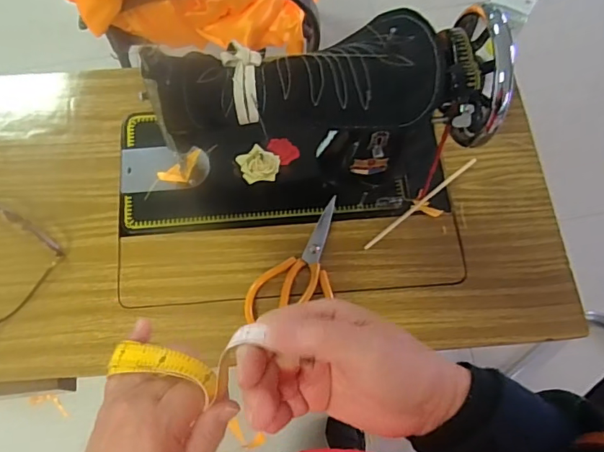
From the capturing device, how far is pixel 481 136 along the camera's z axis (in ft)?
1.678

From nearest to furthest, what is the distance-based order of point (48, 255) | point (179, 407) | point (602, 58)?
point (179, 407)
point (48, 255)
point (602, 58)

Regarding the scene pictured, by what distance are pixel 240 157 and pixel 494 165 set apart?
1.064ft

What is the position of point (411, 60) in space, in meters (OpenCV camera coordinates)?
(0.100, -0.153, 0.479)

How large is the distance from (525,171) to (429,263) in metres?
0.179

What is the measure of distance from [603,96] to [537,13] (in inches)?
18.00

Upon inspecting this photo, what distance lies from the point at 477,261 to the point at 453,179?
4.31 inches

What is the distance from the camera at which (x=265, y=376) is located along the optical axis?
0.257 m

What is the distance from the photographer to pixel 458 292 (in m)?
0.600

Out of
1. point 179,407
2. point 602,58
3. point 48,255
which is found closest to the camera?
point 179,407

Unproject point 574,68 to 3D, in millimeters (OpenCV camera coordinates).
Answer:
(955, -552, 1870)

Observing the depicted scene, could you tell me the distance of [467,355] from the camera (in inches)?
50.44

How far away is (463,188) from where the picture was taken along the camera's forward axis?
0.642 metres

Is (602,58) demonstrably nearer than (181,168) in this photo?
No

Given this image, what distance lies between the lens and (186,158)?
0.628 m

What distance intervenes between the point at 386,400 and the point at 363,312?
4.9 centimetres

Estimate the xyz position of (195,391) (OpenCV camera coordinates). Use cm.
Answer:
(-6.5, 10.2, 28.8)

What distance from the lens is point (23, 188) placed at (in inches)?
23.67

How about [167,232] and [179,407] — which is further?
[167,232]

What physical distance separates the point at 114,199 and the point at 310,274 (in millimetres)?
266

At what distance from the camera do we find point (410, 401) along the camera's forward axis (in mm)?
264

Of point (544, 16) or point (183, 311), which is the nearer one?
point (183, 311)

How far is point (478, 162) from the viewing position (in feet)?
2.138
